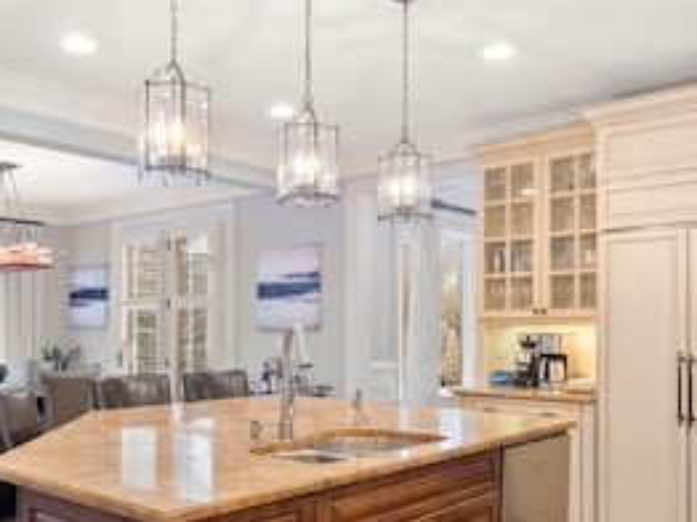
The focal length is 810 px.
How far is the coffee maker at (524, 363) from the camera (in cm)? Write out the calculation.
Edge pixels: (526, 333), (526, 387)
True size ≈ 34.8 cm
Size in the image = 387 − 333 = 54 px
Distance = focal length × true size ÷ size in the image = 810 × 34.8 ÷ 54 = 522.0 cm
